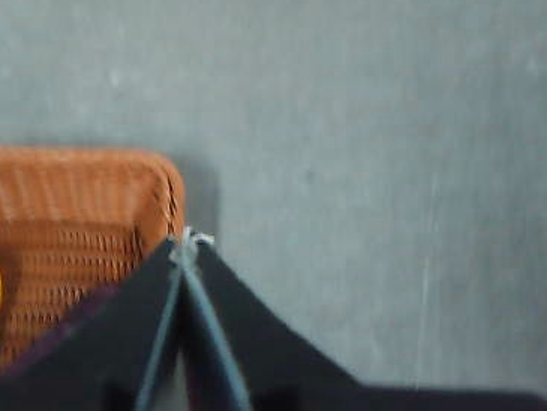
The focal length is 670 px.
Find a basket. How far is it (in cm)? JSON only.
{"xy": [66, 221], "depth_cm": 50.7}
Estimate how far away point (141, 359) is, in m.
0.08
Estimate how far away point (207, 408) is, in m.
0.10
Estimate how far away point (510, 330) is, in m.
0.45
